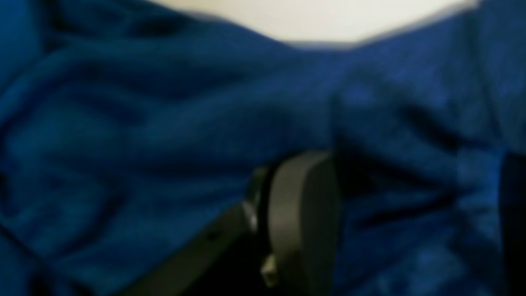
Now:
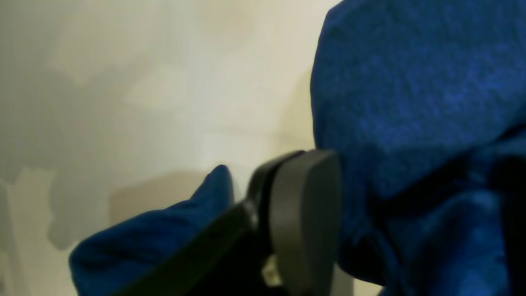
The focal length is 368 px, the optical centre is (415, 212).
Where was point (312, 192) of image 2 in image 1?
on the gripper
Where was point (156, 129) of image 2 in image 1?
out of view
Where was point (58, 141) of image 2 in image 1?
out of view
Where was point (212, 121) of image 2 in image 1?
out of view
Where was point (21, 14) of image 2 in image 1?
out of view
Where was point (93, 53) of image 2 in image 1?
out of view
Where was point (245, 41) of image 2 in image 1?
out of view
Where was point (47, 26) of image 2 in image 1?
out of view
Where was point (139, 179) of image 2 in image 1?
out of view
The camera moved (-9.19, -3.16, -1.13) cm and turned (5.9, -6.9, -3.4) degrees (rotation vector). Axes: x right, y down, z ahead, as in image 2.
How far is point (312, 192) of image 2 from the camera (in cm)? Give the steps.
Match in image 1: it moves with the camera, so can't triangulate
Depth ≈ 9.1 cm
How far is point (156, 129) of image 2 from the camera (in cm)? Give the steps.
Match in image 1: out of view, so can't triangulate
Depth ≈ 19.8 cm
